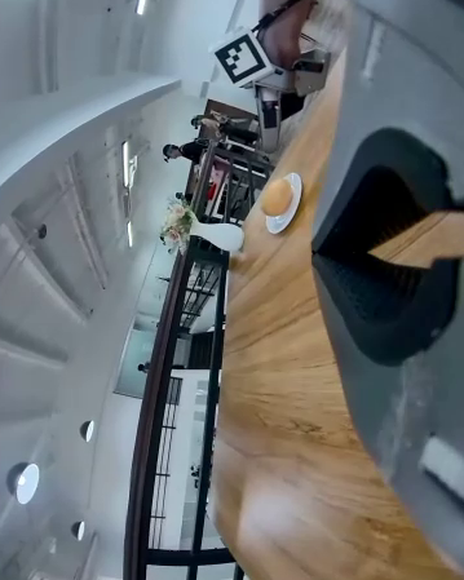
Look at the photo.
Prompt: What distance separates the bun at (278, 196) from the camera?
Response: 0.40m

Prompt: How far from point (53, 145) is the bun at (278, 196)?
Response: 1.69m

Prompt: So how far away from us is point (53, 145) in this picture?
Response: 0.84m

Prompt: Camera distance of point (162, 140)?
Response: 3.97m

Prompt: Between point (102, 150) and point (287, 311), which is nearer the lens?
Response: point (287, 311)

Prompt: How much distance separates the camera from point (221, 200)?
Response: 2.57m

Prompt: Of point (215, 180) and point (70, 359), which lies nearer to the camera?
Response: point (215, 180)

